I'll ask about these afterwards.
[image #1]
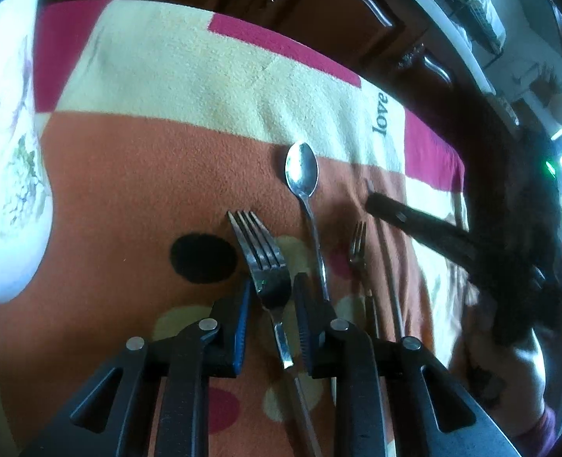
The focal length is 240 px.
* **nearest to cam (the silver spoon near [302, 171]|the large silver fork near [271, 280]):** large silver fork
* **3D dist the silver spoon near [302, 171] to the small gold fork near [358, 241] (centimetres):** 6.9
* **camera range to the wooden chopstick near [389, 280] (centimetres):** 19.0
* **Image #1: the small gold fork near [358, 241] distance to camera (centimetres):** 18.0
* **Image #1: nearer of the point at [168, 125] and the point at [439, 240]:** point at [439, 240]
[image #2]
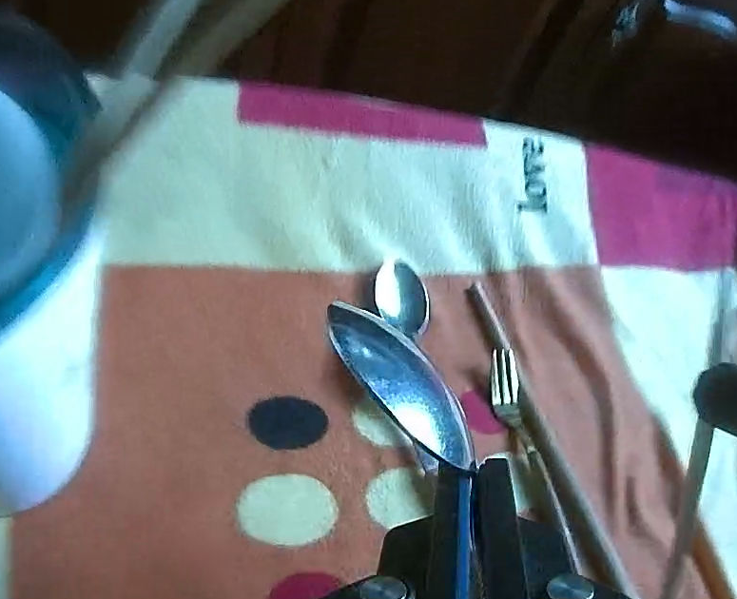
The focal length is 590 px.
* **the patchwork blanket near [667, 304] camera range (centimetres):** 38.9
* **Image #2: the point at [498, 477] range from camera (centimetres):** 11.3
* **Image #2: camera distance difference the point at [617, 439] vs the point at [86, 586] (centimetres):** 11.4
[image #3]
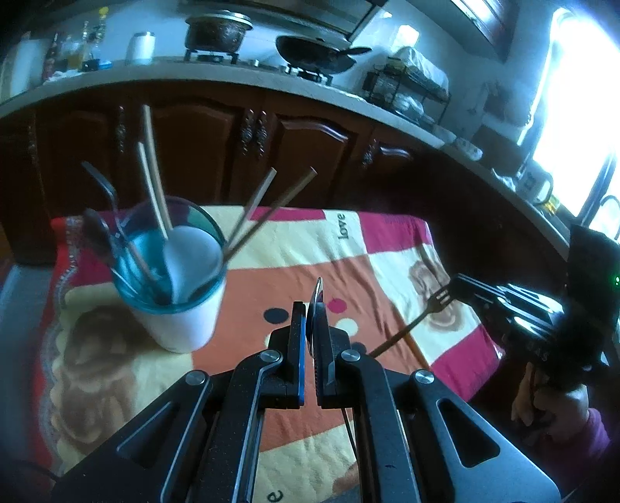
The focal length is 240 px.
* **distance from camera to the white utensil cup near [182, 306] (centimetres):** 17.2
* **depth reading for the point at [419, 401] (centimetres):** 5.7
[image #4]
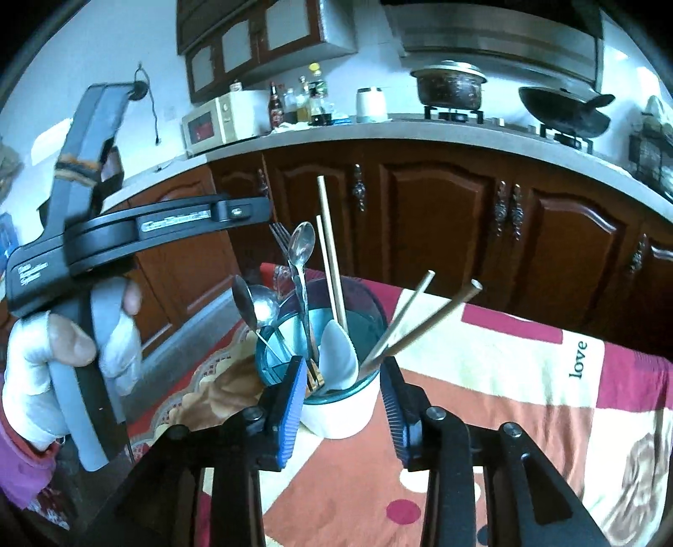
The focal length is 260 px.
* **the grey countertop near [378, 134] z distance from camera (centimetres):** 56.1
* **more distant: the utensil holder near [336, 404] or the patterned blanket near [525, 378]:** patterned blanket
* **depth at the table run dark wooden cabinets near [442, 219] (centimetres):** 63.2
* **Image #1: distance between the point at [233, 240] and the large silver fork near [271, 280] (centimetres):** 3.2
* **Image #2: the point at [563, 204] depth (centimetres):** 38.2
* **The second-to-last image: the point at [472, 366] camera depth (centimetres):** 33.9
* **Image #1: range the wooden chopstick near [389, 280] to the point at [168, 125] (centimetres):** 20.9
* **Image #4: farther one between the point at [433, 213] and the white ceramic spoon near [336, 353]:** point at [433, 213]
